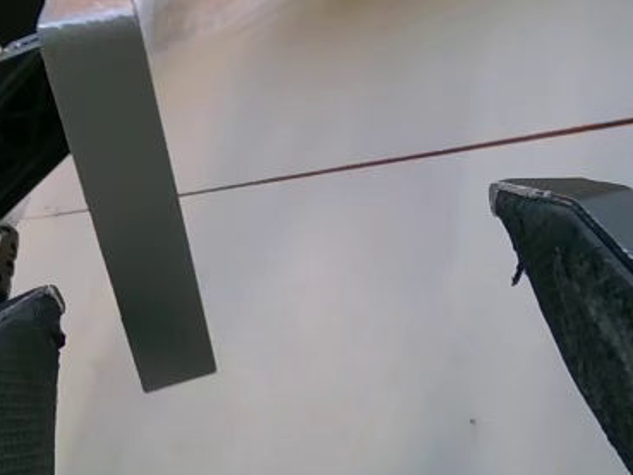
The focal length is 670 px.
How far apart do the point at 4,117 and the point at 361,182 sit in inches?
6.51

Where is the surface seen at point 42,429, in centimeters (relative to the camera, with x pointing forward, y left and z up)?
(8.7, 3.7, -2.6)

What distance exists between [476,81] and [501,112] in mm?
22

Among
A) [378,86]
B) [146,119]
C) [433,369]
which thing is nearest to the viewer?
[146,119]

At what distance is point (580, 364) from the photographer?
0.09 meters

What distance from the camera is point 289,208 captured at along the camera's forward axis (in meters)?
0.31

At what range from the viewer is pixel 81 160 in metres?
0.10

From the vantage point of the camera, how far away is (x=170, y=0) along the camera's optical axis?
1.726 ft

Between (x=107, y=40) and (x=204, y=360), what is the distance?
0.191ft

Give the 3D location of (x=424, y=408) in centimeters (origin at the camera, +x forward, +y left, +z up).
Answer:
(21.3, -3.3, -5.3)

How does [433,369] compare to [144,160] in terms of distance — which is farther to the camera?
[433,369]

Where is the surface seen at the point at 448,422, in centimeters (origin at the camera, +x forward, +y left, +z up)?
(20.6, -3.9, -5.5)

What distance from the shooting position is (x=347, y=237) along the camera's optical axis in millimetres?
273

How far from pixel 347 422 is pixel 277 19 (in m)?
0.26

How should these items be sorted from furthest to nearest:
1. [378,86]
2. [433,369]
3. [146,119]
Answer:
[378,86]
[433,369]
[146,119]

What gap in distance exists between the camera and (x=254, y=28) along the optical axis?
41.3 centimetres

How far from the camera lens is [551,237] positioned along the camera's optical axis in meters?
0.09

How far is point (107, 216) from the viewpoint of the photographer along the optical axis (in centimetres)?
10.3

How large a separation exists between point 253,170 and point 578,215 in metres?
0.27

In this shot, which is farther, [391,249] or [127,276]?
[391,249]

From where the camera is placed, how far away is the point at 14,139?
0.15 meters

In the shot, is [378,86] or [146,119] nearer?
[146,119]

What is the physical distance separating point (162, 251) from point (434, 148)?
0.580 ft
